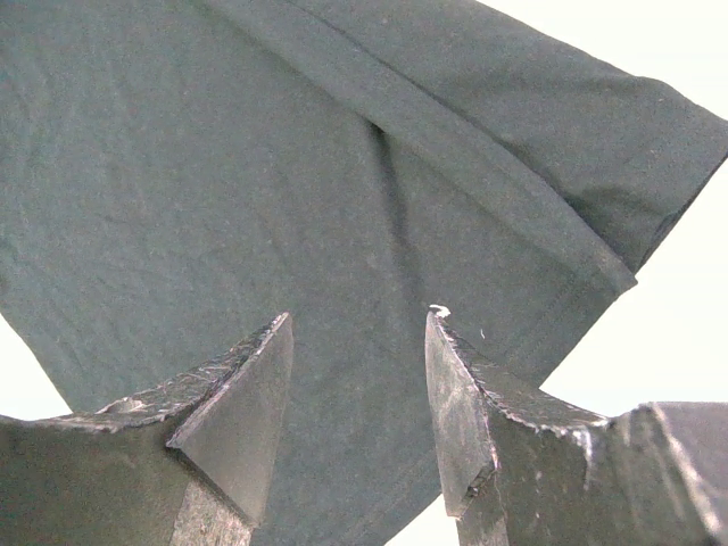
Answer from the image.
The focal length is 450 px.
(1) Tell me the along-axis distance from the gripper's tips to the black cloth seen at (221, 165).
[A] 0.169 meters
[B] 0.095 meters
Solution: A
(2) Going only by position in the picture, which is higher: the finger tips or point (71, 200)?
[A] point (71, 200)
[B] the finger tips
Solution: A
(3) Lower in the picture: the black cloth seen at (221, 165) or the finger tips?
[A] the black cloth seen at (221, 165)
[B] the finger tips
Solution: B
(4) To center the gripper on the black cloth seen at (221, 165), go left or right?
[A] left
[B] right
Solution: A
